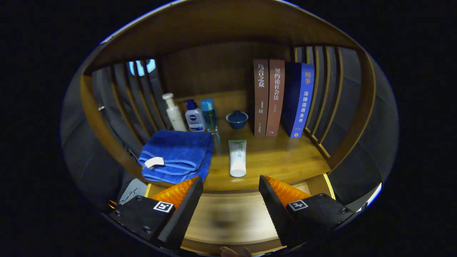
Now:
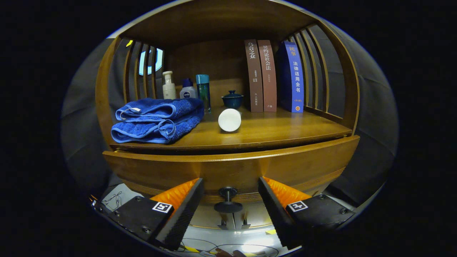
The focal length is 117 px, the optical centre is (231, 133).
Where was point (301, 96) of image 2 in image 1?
[302, 125]
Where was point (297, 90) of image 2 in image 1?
[300, 120]
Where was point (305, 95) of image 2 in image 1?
[307, 120]
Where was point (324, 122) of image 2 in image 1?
[312, 159]
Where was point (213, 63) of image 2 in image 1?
[215, 73]
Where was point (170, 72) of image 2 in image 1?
[171, 96]
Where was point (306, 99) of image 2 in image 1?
[307, 121]
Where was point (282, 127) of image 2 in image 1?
[275, 169]
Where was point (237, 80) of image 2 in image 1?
[241, 92]
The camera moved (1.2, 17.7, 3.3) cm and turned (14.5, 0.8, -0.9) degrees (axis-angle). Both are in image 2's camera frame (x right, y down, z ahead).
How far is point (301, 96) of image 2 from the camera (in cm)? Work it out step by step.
In image 1: (302, 125)
Lens distortion: too large to triangulate
Depth by eye ~ 27.9 cm
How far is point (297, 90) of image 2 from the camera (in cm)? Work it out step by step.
In image 1: (300, 120)
Lens distortion: too large to triangulate
Depth by eye ~ 27.4 cm
